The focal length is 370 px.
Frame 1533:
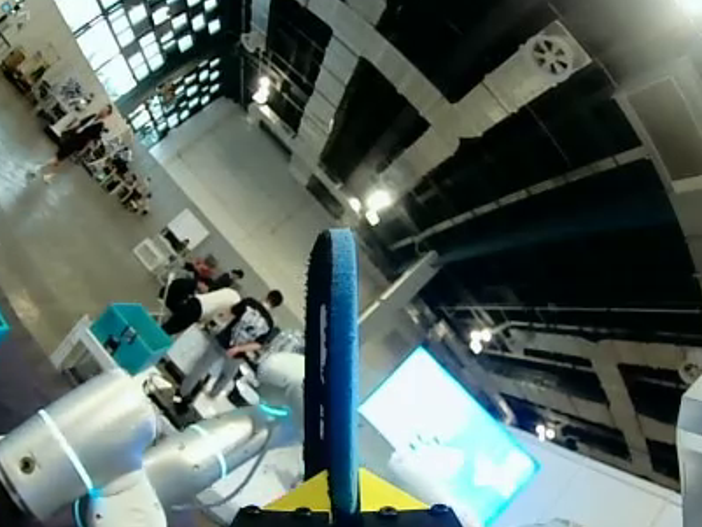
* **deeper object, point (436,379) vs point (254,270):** Point (254,270)
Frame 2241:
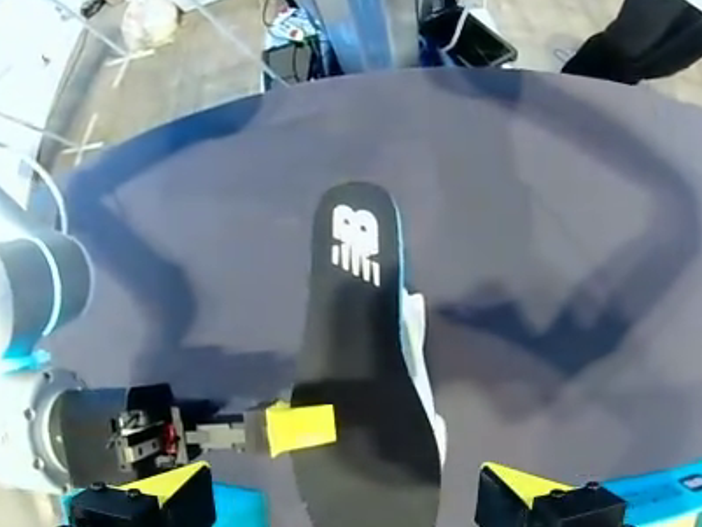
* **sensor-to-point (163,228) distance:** 2ft
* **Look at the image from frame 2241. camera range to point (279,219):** 2ft
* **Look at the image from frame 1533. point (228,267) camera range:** 23ft
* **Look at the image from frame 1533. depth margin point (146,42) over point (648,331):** 7ft
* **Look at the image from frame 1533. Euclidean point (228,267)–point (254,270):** 2ft
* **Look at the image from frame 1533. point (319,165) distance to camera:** 26ft
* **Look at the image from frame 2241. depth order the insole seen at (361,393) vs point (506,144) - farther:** Point (506,144)
